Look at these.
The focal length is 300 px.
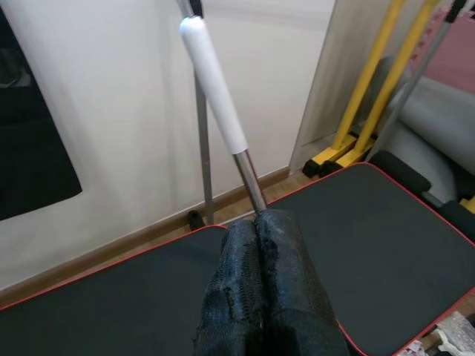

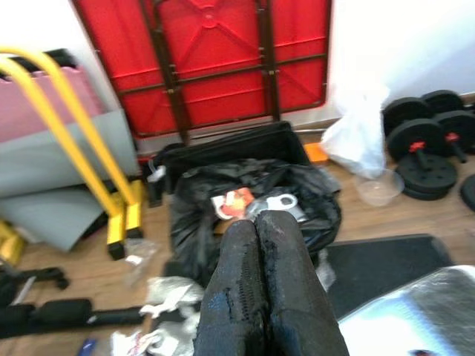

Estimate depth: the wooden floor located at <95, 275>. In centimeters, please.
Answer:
107.6 centimetres.
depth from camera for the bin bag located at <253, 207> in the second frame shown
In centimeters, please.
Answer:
100.0 centimetres.
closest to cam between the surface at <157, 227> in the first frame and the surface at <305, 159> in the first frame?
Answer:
The surface at <157, 227> in the first frame.
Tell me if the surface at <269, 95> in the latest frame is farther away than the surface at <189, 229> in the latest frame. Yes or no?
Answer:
Yes.
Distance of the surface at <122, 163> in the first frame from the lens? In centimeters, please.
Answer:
71.0 centimetres.
